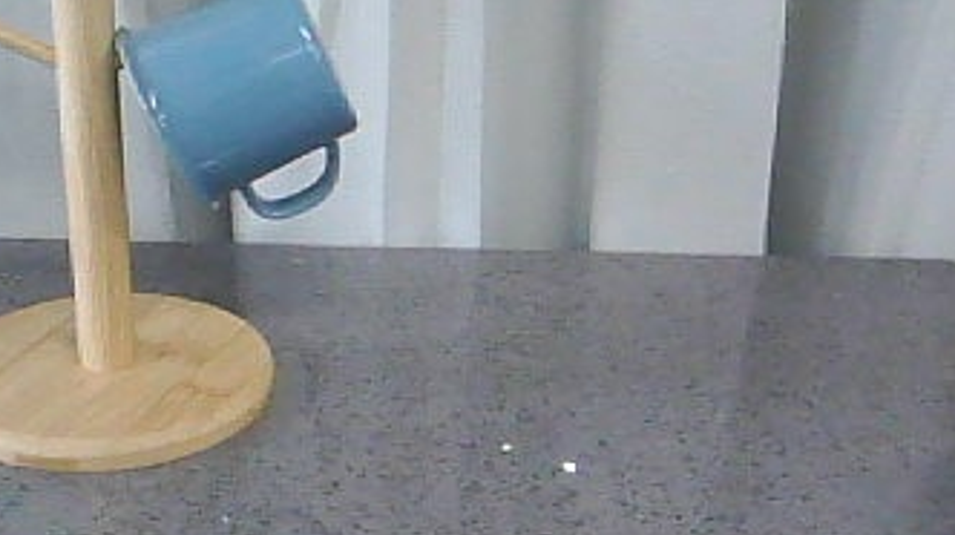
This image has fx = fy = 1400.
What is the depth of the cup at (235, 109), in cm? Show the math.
Physical size ≈ 6.5 cm
Edge pixels: (165, 142), (330, 67)
Size in pixels = √((330 - 165)² + (142 - 67)²) = 181 px
Depth = focal length × physical size / size in pixels = 1400 × 6.5 / 181 = 50.3 cm
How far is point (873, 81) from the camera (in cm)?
73.2
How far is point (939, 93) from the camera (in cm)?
72.9
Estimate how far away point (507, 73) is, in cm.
71.1
